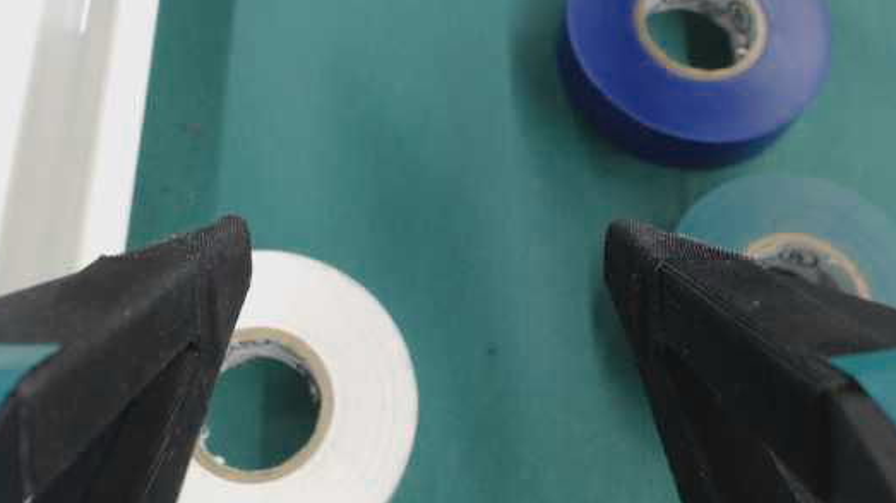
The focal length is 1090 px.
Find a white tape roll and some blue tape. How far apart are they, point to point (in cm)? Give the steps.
White tape roll: pixel (310, 317), depth ≈ 26.3 cm
Blue tape: pixel (672, 115), depth ≈ 29.1 cm
Difference in the image plane ≈ 10.7 cm
Depth difference = 29.1 − 26.3 = 2.8 cm
Distance = √(difference in the image plane² + depth difference²) = √(10.7² + 2.8²) = 11.1 cm
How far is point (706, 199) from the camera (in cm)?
28.2
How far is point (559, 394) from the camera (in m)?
0.28
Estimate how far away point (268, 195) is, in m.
0.29
